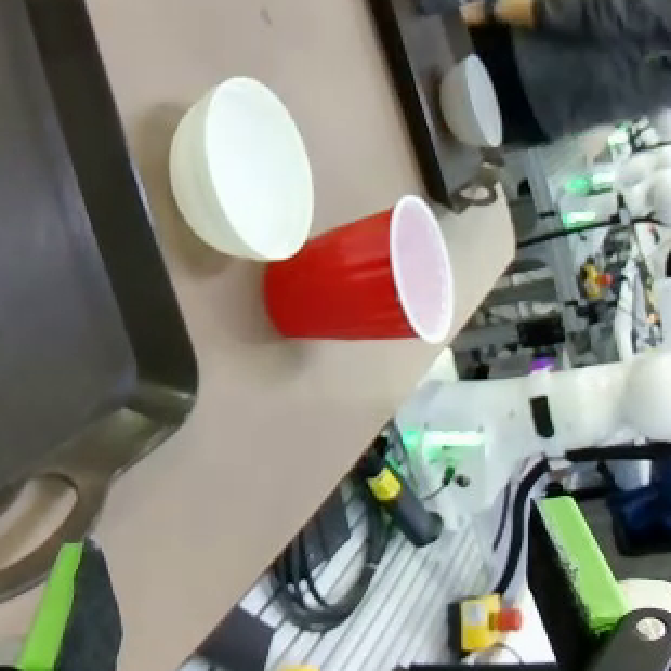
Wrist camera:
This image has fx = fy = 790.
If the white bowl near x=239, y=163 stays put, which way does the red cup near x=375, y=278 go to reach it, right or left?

left

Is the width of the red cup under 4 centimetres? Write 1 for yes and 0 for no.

0

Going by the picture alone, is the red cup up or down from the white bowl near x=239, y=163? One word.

down

